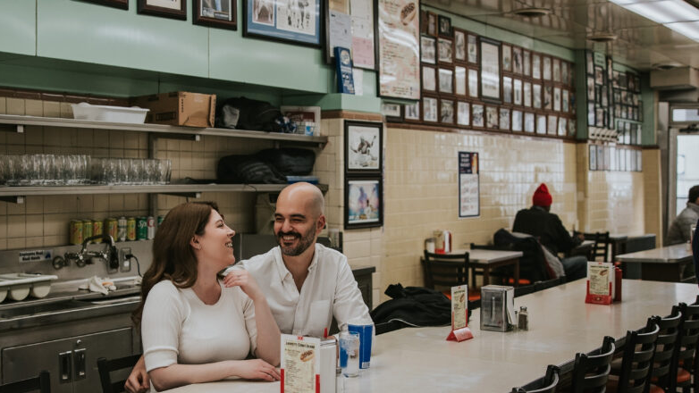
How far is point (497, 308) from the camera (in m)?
4.37
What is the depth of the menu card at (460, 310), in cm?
415.2
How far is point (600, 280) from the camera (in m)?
5.35
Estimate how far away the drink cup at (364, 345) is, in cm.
352.4
